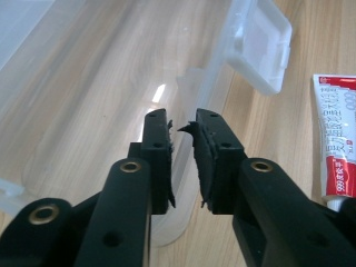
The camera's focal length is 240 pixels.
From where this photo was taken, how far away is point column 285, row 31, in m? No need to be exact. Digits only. 0.20
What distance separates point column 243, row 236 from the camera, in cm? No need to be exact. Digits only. 8
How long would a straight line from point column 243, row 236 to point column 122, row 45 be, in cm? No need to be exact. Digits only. 28
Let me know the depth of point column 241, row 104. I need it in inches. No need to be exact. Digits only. 9
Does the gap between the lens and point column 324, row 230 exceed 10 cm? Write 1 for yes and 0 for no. 0
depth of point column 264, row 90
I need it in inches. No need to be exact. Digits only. 7
